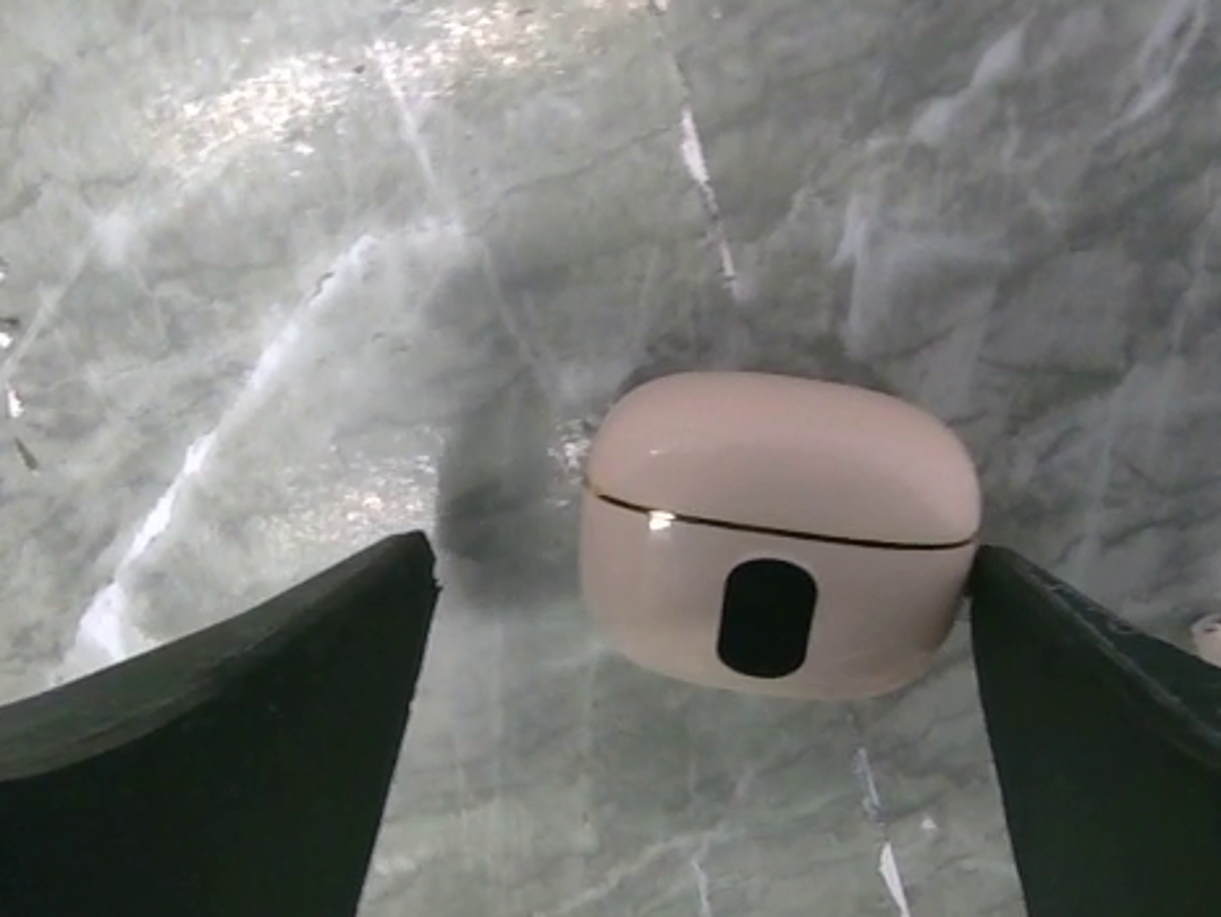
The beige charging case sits 129 millimeters from the camera.
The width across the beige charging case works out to 51 millimeters.
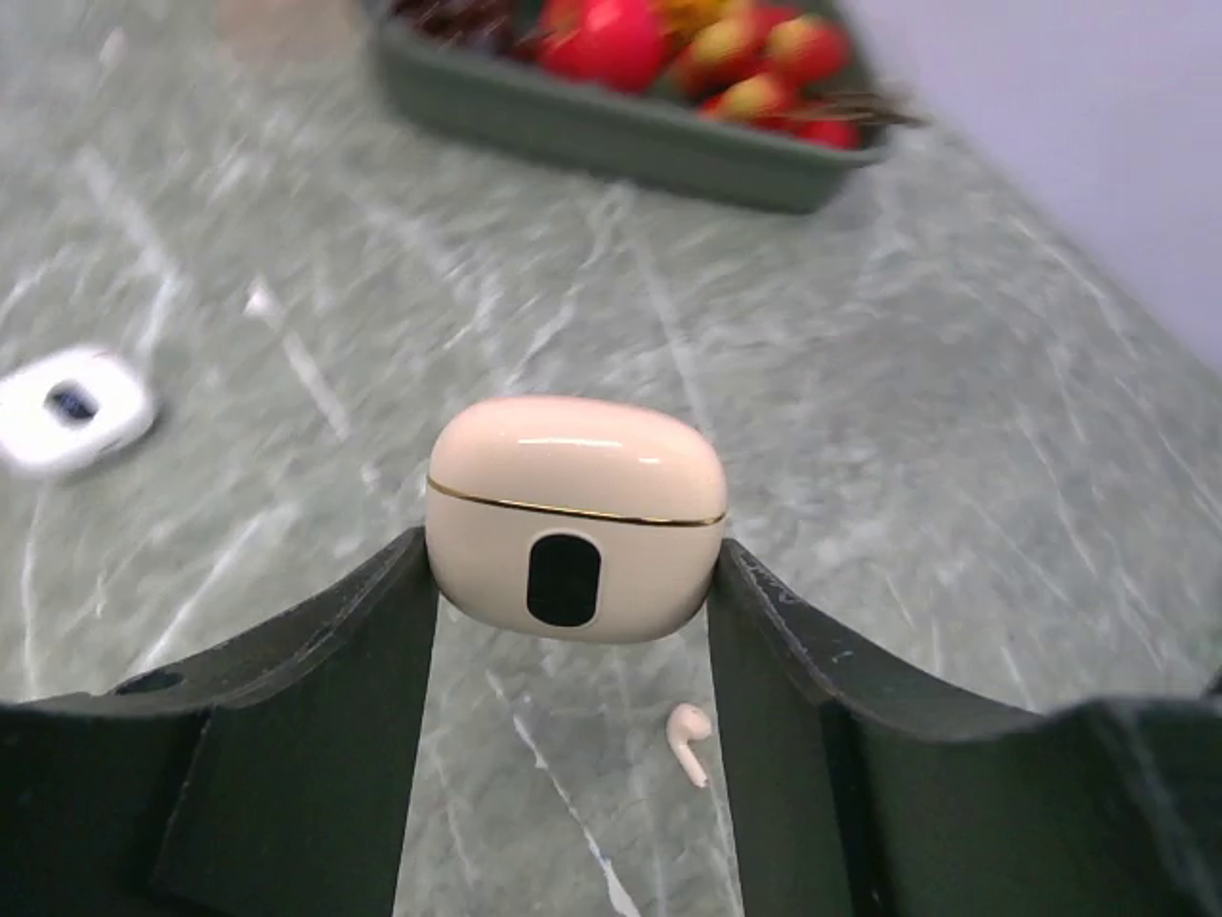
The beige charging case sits 127 millimeters from the camera.
